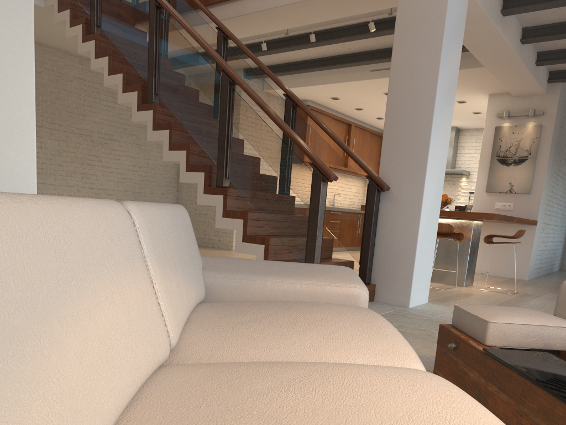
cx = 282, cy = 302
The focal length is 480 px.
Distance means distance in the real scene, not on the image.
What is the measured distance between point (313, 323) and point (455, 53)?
373 centimetres

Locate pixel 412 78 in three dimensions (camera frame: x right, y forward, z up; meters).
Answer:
(1.09, 4.09, 1.90)

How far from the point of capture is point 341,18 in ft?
18.7

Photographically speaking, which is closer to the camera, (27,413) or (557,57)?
(27,413)

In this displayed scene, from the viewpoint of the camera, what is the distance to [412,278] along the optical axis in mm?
4262

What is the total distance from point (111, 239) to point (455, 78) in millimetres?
4210

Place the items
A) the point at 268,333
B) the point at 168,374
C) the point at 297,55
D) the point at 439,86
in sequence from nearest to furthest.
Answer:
the point at 168,374
the point at 268,333
the point at 439,86
the point at 297,55

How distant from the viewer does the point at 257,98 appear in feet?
12.7

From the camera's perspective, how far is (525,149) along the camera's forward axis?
7321mm

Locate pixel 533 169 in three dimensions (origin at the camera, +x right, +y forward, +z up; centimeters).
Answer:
(378, 729, 201)

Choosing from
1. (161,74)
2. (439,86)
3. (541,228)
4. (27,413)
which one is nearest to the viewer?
(27,413)

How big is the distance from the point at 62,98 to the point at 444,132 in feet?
19.3

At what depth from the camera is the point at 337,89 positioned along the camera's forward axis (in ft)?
26.2

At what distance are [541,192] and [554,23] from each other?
2.55 metres

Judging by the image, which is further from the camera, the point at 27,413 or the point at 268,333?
the point at 268,333

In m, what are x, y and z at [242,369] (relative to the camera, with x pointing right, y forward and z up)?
(-0.09, 1.04, -0.15)

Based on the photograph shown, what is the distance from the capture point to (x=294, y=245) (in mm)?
3835

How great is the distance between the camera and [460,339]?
2.01 meters

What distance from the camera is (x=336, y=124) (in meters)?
9.84

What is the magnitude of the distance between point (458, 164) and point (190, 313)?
1042cm

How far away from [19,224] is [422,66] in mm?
4185

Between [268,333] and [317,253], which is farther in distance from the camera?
[317,253]

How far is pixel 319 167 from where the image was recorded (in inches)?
140
